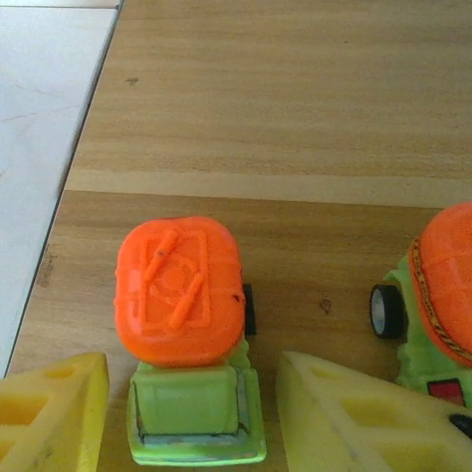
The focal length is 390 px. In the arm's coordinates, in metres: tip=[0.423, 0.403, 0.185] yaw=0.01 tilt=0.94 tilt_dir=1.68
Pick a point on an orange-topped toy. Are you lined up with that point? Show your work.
Orange-topped toy: pixel (174, 294)
Where the gripper would land, going straight down: (193, 372)
Offset right in the picture ≈ 0.001 m
Offset up in the picture ≈ 0.010 m
Picture right, in the arm's axes = (cos(yaw), sin(yaw)) = (cos(0.01), sin(0.01)) = (1.000, 0.010)
Picture up, in the arm's axes = (-sin(yaw), cos(yaw)) = (-0.010, 1.000)
Move = offset right * picture right + offset up * picture up = 0.001 * (1.000, 0.010) + 0.010 * (-0.010, 1.000) = (0.001, 0.010) m
New position = tip + move = (0.423, 0.403) + (0.001, 0.010) = (0.424, 0.413) m
Distance to move = sqrt(0.001^2 + 0.010^2) = 0.010 m
Lined up (within 0.02 m)? 0.010 < 0.02, so yes
